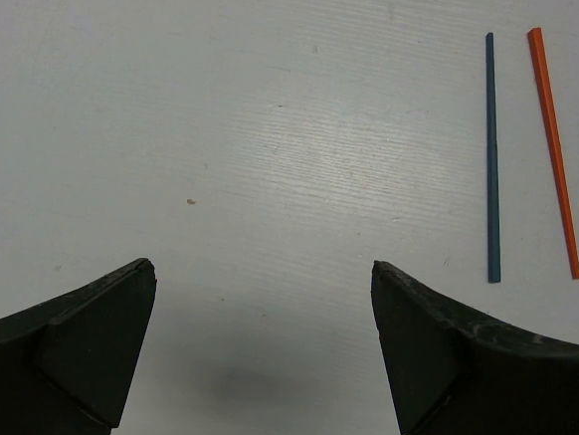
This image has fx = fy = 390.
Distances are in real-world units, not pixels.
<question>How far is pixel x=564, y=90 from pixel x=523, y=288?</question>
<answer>About 151 mm, straight-line.</answer>
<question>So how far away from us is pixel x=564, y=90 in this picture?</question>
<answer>299 mm.</answer>
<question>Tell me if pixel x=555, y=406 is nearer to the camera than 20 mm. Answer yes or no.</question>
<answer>no</answer>
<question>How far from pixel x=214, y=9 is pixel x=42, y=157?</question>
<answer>~184 mm</answer>
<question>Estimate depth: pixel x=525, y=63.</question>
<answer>It's about 301 mm away.</answer>
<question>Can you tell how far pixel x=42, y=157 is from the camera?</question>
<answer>Pixel x=42, y=157 sits about 310 mm away.</answer>
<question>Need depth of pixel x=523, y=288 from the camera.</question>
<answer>I'd estimate 293 mm.</answer>
